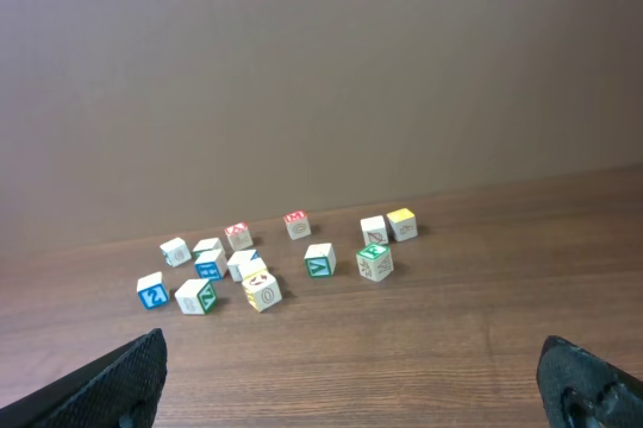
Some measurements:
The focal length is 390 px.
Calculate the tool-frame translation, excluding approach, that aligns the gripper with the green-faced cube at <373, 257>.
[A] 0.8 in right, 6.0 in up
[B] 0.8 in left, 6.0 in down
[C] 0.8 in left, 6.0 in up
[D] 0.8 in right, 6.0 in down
[D] 0.8 in right, 6.0 in down

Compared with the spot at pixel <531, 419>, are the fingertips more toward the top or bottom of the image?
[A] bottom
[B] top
[B] top

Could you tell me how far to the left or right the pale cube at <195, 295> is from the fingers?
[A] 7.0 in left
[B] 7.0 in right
[A] 7.0 in left

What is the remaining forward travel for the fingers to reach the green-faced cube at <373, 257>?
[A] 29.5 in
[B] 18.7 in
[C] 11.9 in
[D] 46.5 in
[C] 11.9 in

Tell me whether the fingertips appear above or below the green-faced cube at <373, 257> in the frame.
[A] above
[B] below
[B] below

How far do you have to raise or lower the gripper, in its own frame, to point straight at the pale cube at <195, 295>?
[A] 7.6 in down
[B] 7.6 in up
[A] 7.6 in down

